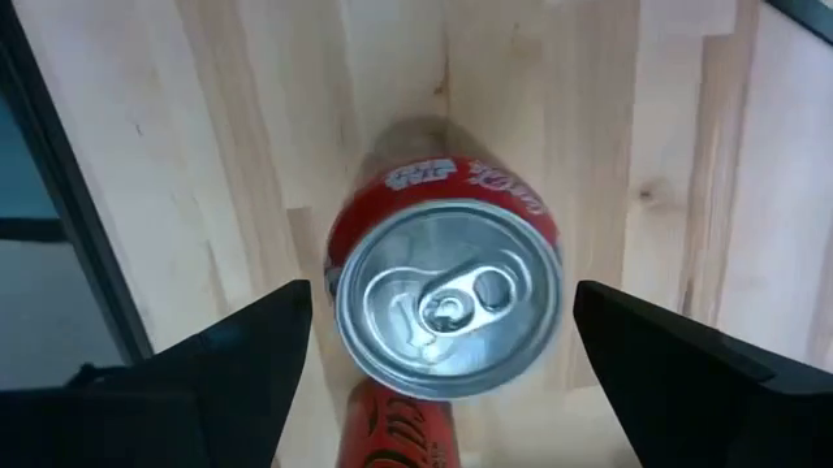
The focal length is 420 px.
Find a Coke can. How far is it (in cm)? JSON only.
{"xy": [444, 265], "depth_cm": 9.7}
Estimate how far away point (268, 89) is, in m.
0.20
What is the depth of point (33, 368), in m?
0.24
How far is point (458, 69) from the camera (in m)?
0.19
